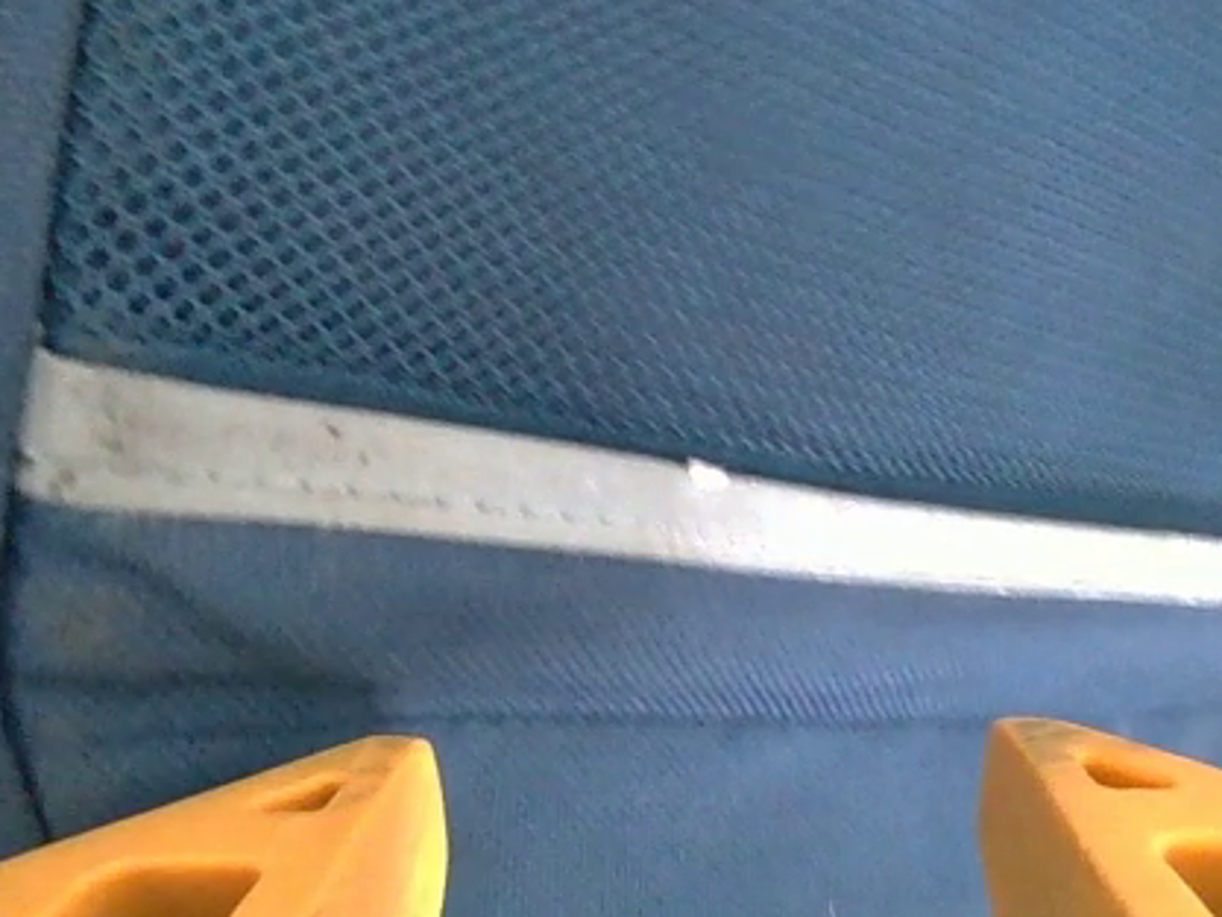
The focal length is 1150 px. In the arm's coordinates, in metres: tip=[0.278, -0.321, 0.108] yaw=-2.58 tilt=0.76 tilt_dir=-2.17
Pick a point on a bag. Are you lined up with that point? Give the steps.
Bag: at (666, 238)
Where the gripper would land if lowered straight down: (600, 716)
Offset right in the picture ≈ 0.008 m
Offset up in the picture ≈ 0.043 m
Picture right, in the arm's axes = (cos(yaw), sin(yaw)) = (cos(-2.58), sin(-2.58)) = (-0.846, -0.533)
Picture up, in the arm's axes = (-sin(yaw), cos(yaw)) = (0.533, -0.846)
Move = offset right × picture right + offset up × picture up = 0.008 × (-0.846, -0.533) + 0.043 × (0.533, -0.846) = (0.016, -0.041) m
New position = tip + move = (0.278, -0.321) + (0.016, -0.041) = (0.294, -0.362) m
Distance to move = √(0.016² + (-0.041)²) = 0.044 m
Lined up (within 0.02 m)? 0.044 ≥ 0.02, so no
